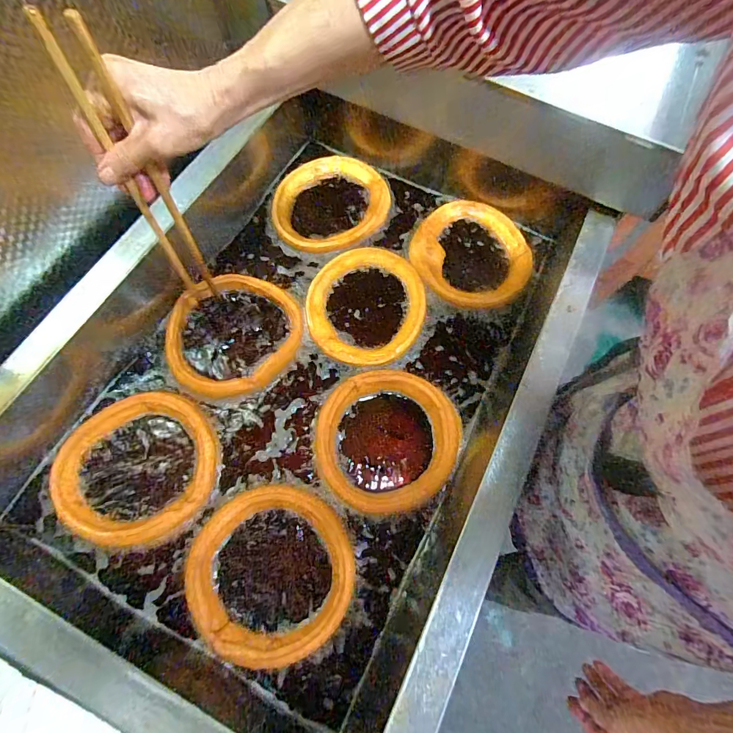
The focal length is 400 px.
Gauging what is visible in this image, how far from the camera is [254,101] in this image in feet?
1.062

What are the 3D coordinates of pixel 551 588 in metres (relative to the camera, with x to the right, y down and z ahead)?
(0.292, 0.350, 0.627)

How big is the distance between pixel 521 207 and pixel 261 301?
1.498ft

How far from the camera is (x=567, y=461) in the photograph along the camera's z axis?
467 millimetres

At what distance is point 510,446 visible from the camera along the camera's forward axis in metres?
0.442

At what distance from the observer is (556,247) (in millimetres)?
653

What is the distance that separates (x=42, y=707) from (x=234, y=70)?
595 millimetres

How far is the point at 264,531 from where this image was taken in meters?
0.490

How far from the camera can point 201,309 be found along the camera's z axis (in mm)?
593

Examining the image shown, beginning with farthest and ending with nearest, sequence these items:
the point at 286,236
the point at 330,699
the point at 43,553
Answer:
the point at 286,236 > the point at 43,553 > the point at 330,699

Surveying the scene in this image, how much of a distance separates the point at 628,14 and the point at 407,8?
140 mm

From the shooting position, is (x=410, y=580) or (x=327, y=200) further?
(x=327, y=200)

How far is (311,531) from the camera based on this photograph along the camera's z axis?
49.1 centimetres

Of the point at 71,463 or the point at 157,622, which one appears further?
the point at 71,463

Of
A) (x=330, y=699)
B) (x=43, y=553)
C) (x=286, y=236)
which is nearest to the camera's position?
(x=330, y=699)

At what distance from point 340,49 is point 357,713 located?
618 millimetres

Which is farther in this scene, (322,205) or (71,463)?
(322,205)

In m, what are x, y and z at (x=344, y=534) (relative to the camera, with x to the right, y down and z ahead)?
(-0.027, 0.206, 0.487)

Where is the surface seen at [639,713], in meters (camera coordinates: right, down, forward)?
(0.287, 0.364, 0.418)

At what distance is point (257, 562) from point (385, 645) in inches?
6.94

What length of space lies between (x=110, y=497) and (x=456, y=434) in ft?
1.478

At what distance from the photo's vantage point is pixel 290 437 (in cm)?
53.4

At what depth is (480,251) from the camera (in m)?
0.655
